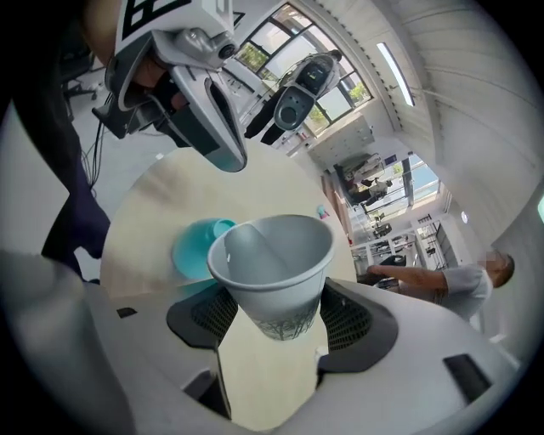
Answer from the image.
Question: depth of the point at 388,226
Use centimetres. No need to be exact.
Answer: Approximately 562 cm

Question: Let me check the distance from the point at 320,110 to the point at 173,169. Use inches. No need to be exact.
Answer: Approximately 172 in

